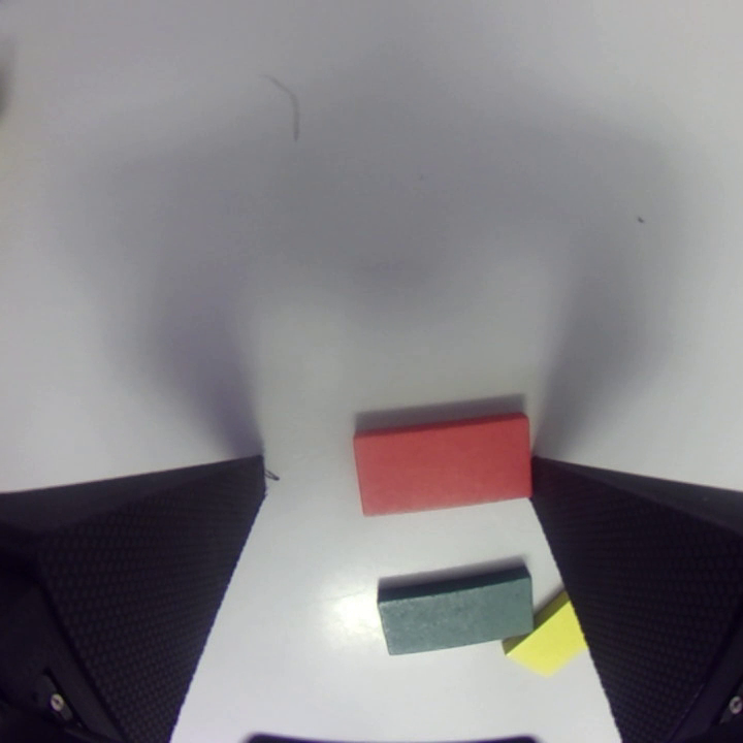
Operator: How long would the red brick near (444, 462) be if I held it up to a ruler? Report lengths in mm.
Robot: 40
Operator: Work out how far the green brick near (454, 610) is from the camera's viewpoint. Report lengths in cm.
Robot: 11.0
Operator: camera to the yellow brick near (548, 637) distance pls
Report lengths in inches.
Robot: 4.4
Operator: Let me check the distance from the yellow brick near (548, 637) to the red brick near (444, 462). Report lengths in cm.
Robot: 6.5
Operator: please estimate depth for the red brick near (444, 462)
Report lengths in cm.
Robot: 10.5
